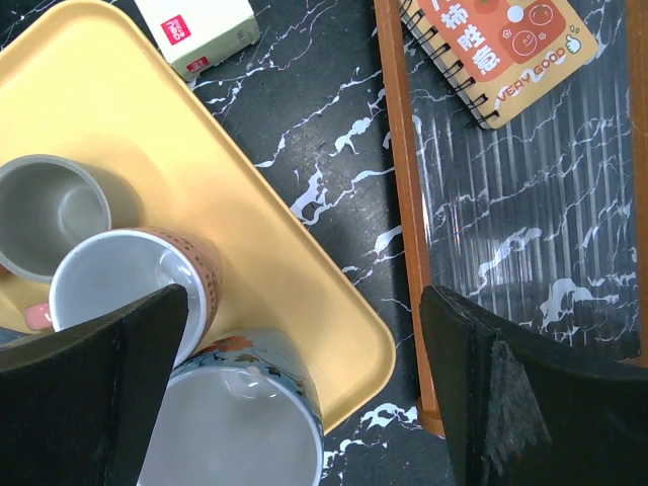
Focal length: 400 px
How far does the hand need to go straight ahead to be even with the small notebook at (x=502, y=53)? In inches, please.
I'd say 6 inches.
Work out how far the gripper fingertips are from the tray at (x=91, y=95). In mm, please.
The fingertips are 199 millimetres from the tray at (x=91, y=95).
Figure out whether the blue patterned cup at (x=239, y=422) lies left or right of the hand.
I'd say left.
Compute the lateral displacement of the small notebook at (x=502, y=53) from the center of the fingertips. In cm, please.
Just about 12 centimetres right.
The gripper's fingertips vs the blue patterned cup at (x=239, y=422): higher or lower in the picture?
The gripper's fingertips are higher in the picture.
